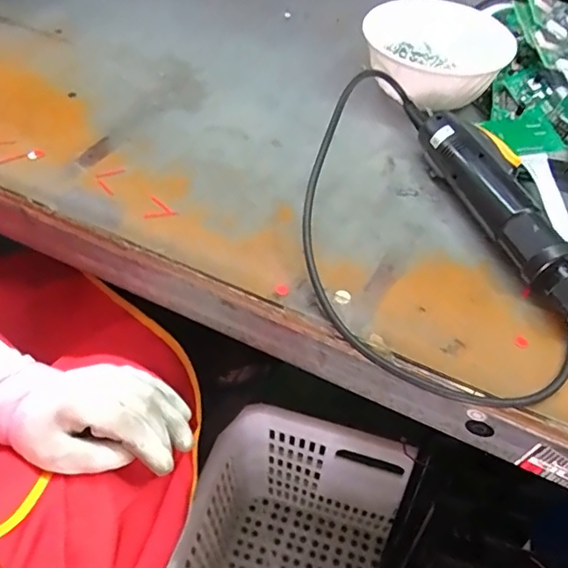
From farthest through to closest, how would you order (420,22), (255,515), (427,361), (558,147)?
(255,515), (420,22), (558,147), (427,361)

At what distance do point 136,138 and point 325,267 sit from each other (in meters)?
0.215

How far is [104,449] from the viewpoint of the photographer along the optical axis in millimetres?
373

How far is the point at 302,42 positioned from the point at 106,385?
0.453 meters

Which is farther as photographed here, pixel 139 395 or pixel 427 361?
pixel 139 395

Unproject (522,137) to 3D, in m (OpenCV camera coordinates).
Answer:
(0.214, -0.132, 0.454)

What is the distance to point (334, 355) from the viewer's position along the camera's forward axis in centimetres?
35.4

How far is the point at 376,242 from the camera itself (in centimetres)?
39.1

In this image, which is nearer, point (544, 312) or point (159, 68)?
point (544, 312)

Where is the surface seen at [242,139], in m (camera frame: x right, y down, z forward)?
(-0.037, -0.131, 0.468)

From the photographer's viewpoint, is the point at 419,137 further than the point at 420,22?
No

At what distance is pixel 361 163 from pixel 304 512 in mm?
768

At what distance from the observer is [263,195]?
418 millimetres

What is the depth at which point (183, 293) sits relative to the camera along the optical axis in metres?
0.391

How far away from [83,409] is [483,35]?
0.498 metres

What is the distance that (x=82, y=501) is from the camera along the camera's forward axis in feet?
1.232

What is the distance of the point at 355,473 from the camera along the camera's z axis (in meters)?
0.798

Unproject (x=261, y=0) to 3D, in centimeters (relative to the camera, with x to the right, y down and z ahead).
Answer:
(-2.9, -36.6, 67.0)

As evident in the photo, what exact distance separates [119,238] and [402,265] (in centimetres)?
20.8

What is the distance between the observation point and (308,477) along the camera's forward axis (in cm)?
87.5

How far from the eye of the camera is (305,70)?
570mm

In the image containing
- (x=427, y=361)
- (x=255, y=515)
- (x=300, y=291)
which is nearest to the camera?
(x=427, y=361)

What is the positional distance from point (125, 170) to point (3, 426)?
0.216 meters
